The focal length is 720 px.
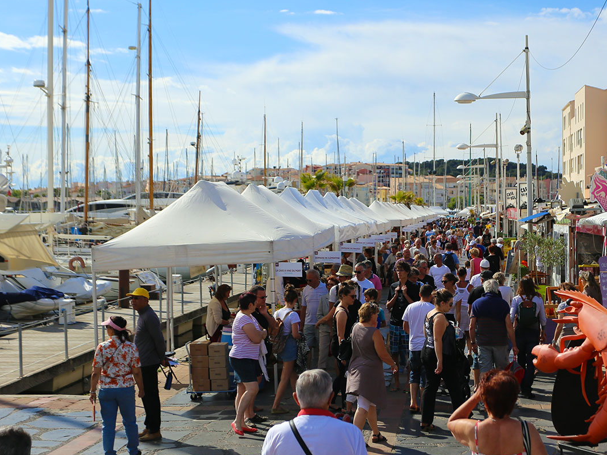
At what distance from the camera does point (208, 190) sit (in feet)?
38.4

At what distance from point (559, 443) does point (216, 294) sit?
4.90 metres

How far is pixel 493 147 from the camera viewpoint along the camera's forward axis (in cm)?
3443

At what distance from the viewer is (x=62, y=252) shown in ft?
116

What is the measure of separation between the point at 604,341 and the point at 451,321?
239 centimetres

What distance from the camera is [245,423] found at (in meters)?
8.49

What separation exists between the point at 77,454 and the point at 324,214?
11.9 metres

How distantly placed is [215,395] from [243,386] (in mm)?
2229

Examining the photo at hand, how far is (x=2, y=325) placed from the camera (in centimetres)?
1821

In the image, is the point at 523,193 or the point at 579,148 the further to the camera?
the point at 579,148

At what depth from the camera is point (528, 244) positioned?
2001cm

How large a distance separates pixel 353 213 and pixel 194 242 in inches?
535

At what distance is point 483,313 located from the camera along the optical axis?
8.22 meters

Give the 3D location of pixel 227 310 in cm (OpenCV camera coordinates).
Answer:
(-105, 116, 1020)

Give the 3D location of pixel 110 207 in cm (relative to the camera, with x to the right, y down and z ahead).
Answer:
(-1717, -180, 6687)

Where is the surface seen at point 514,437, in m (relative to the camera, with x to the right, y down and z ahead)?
(1.19, 1.19, 3.99)

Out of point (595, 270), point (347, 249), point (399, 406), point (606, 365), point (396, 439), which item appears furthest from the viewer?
point (347, 249)

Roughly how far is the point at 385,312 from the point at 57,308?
10.3m

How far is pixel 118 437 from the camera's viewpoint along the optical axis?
822cm

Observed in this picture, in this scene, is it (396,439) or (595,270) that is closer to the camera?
(396,439)

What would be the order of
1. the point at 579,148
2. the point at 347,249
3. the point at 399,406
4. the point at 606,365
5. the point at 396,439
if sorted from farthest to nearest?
the point at 579,148, the point at 347,249, the point at 399,406, the point at 396,439, the point at 606,365

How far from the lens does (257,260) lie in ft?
33.0

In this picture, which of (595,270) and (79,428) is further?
(595,270)
